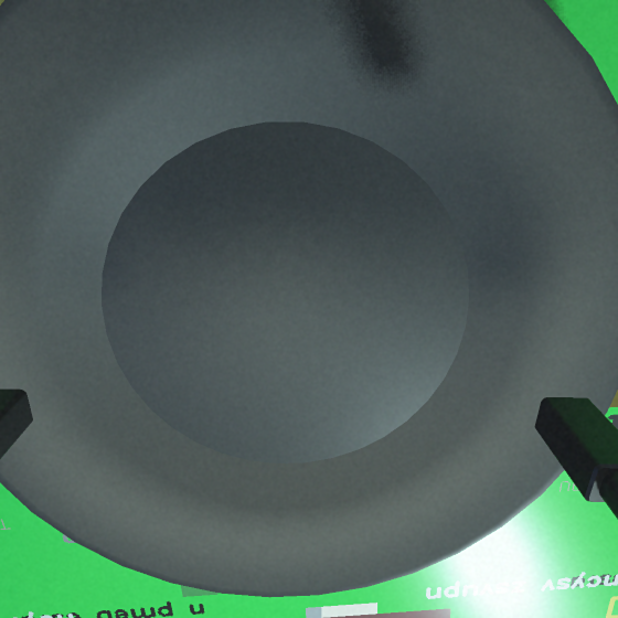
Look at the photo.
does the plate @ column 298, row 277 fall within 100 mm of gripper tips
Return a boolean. True
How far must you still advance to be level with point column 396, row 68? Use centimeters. Approx. 5.0 cm.
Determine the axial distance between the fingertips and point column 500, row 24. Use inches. Approx. 1.6 in.
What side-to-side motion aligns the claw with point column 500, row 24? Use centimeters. Right: 5.0 cm.
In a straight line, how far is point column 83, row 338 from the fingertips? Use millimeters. Approx. 83 mm.
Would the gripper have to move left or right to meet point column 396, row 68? Right.
